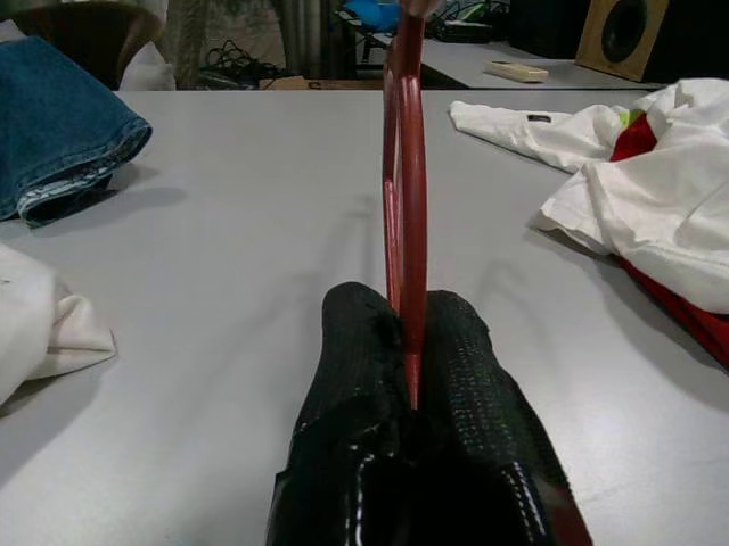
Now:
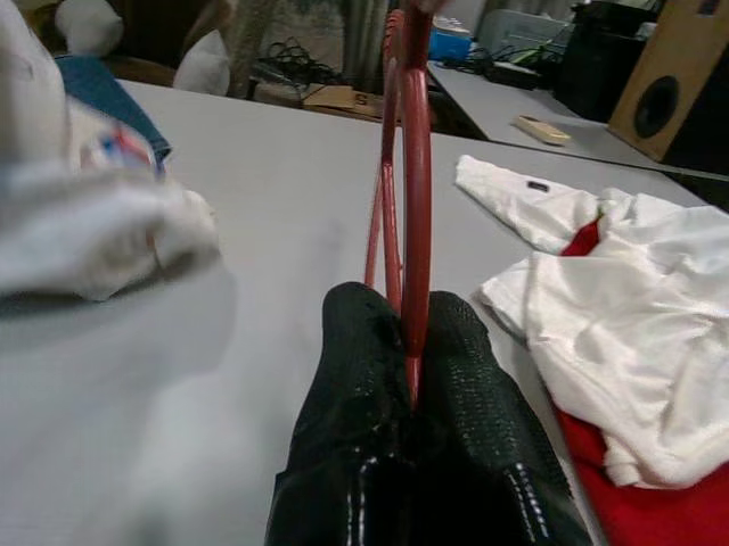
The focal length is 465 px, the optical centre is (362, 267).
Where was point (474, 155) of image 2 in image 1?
[464, 100]
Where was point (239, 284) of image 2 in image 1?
[275, 258]
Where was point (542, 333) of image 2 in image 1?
[636, 238]
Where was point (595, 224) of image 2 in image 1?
[641, 123]
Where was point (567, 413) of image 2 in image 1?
[710, 311]
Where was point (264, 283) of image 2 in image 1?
[302, 252]
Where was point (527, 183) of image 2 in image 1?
[528, 117]
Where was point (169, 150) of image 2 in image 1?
[149, 130]
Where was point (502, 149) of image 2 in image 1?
[487, 94]
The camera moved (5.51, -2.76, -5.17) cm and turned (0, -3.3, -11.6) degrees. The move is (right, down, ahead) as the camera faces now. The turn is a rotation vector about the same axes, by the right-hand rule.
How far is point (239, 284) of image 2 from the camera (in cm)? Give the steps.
Same point in image 1: (275, 258)
Lens distortion: small
Without the rotation = (275, 258) rotated by (0, 3.3, 11.6) degrees = (306, 244)
Disparity in x = 306 − 239 = 67 px
Pixels from centre = 306 − 362 = -56 px
Depth = (focal length × move right − pixels from centre × move ahead) ÷ disparity = (465 × 5.51 − (-56) × (-5.17)) ÷ 67 = (2562.15 − 289.52) ÷ 67 = 2272.63 ÷ 67 = 33.9 cm
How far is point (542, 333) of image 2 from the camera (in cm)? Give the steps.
Same point in image 1: (636, 238)
Lens distortion: small
Without the rotation = (636, 238) rotated by (0, 3.3, 11.6) degrees = (673, 297)
Disparity in x = 673 − 542 = 131 px
Pixels from centre = 673 − 362 = 311 px
Depth = (focal length × move right − pixels from centre × move ahead) ÷ disparity = (465 × 5.51 − 311 × (-5.17)) ÷ 131 = (2562.15 − (-1607.87)) ÷ 131 = 4170.02 ÷ 131 = 31.8 cm
